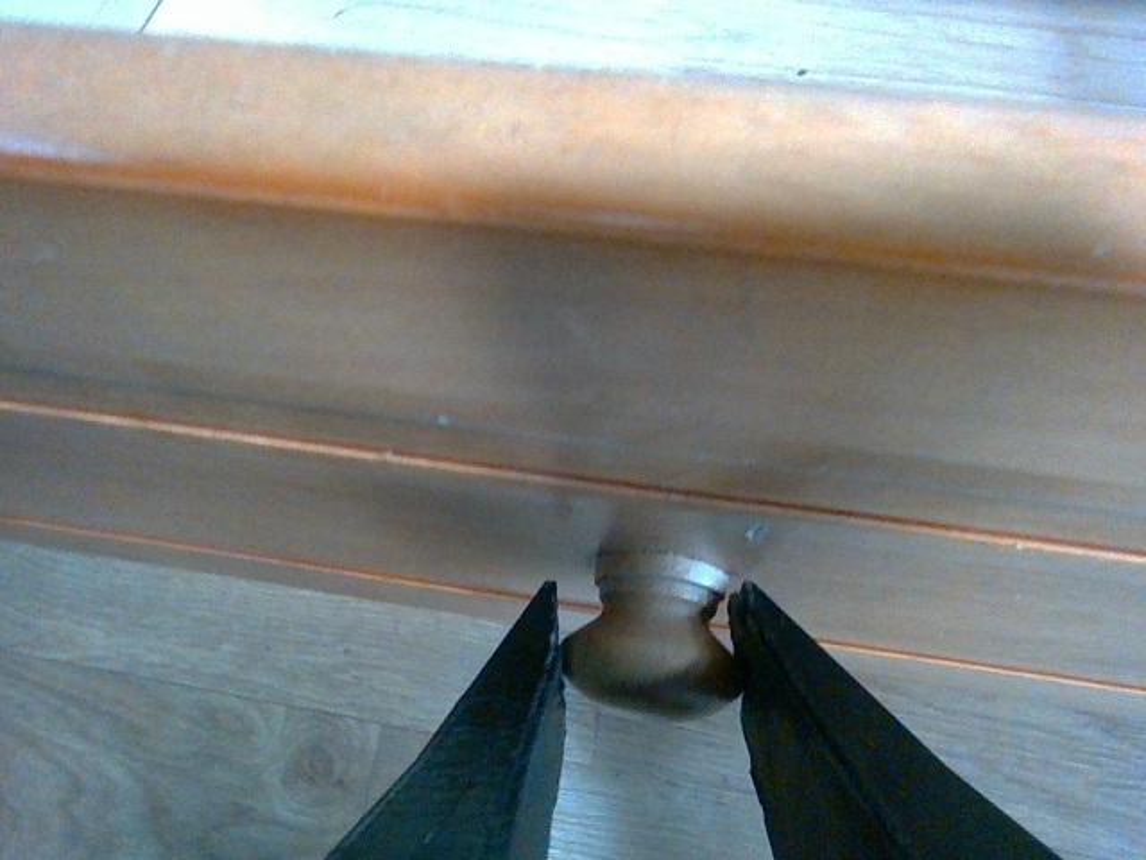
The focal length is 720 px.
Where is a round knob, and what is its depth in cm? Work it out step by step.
Location: (650, 654)
Edge pixels: (642, 711), (674, 556)
Size in pixels = √((674 - 642)² + (711 - 556)²) = 158 px
Physical size ≈ 1.9 cm
Depth = focal length · physical size / size in pixels = 720 · 1.9 / 158 = 8.7 cm
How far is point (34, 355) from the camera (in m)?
0.065
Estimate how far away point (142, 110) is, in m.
0.046
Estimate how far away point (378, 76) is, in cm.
4.7
